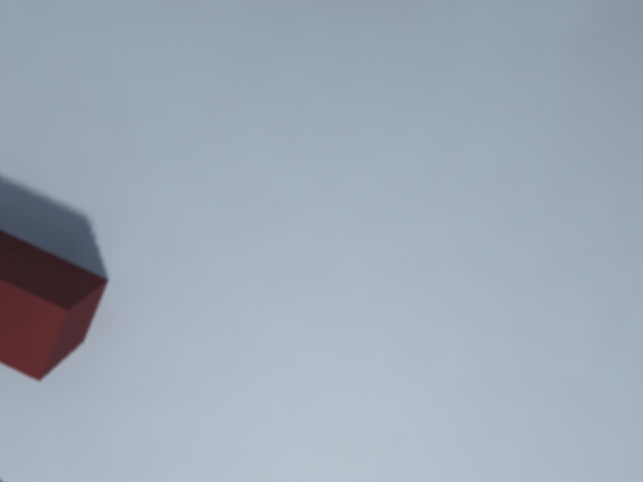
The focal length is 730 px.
Pixel column 546, row 70 appears at a camera distance of 313 millimetres.
The z-distance from the camera to pixel column 565, row 467 is 347 millimetres.
Pixel column 225, row 145 lies at roughly 325 millimetres from the camera.
Seen from the camera, pixel column 284, row 417 lies at a depth of 350 millimetres.
From the viewpoint of this photo, pixel column 561, row 120 is 317 millimetres away.
Measured point to point, pixel column 225, row 145 and pixel column 565, row 467 are 213 millimetres apart.
